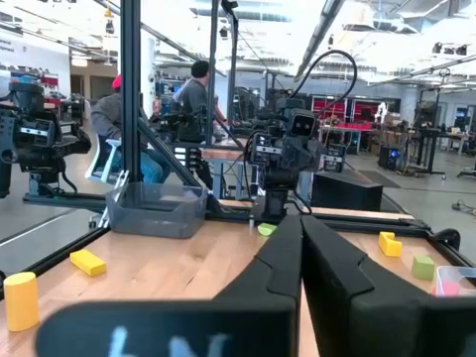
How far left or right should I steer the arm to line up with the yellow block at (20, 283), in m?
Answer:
About 0.312 m left, I think.
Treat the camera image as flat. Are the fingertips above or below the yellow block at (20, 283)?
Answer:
In the camera image, the fingertips are above the yellow block at (20, 283).
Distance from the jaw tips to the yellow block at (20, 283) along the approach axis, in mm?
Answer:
208 mm from the fingertips.
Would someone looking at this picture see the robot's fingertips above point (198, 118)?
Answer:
No.
